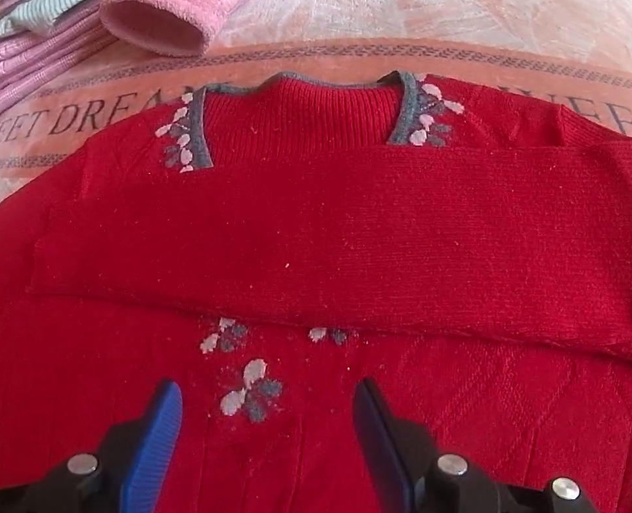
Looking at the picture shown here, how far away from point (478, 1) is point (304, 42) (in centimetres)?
18.1

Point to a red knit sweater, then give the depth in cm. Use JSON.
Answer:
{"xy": [332, 252], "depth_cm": 20.4}

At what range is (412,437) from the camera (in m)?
0.087

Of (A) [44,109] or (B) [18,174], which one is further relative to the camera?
(A) [44,109]

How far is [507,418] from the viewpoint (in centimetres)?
15.9

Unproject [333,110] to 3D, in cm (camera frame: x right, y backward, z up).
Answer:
(1.3, -24.5, 9.3)

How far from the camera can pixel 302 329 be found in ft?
0.639

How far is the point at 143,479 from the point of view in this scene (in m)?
0.073

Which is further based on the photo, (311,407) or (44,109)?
(44,109)

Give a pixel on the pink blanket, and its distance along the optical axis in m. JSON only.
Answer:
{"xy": [529, 3], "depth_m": 0.303}

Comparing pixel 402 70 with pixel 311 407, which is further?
pixel 402 70

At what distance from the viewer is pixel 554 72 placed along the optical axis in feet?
0.840

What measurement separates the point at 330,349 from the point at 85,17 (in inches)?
17.47

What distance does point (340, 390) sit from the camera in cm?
17.6

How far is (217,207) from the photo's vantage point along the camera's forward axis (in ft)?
0.762

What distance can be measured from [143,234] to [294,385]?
0.454 ft

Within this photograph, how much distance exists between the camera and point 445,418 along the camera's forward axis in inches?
6.46

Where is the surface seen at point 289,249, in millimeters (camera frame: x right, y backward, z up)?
(-14, -209, 4)

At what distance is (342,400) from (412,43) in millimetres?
270
